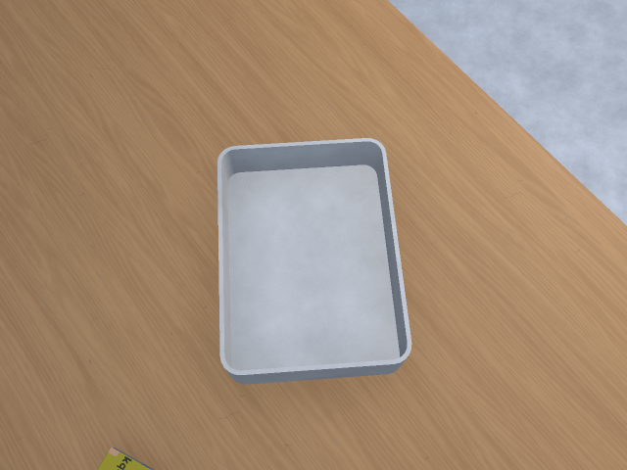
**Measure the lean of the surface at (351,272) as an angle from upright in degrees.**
90 degrees.

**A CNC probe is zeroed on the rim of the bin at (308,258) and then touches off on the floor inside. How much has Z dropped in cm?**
3.8cm.

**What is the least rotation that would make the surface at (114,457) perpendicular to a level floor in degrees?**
89 degrees.

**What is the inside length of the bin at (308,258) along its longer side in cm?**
17.2cm.

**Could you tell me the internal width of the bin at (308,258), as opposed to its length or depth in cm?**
12.5cm.

